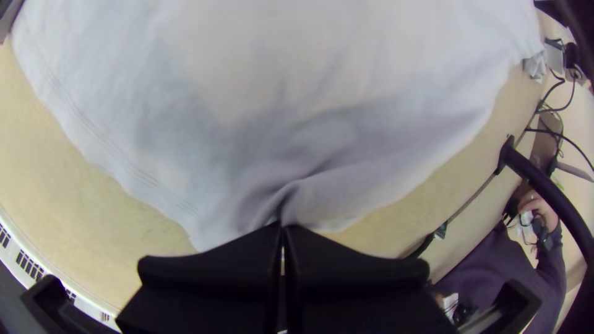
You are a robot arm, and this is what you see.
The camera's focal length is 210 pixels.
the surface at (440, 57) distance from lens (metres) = 0.101
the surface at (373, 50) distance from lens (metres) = 0.095
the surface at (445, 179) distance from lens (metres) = 0.160
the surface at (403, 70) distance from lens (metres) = 0.104
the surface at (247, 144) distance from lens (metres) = 0.108
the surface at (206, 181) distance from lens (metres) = 0.114
